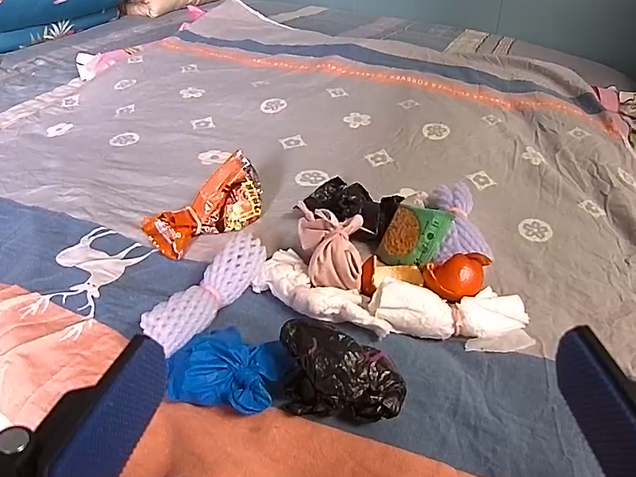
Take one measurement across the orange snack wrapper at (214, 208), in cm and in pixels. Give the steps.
True size ≈ 13.2 cm
Edge pixels: (159, 250), (258, 176)
Size in pixels = √((258 - 159)² + (250 - 176)²) = 124 px
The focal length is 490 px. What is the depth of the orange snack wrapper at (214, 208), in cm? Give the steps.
Depth = focal length × true size / size in pixels = 490 × 13.2 / 124 = 52.2 cm
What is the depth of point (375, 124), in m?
0.789
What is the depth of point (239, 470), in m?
0.268
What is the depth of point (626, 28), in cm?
153.1
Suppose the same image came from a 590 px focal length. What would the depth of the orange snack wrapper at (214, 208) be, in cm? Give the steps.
Depth = focal length × true size / size in pixels = 590 × 13.2 / 124 = 62.8 cm
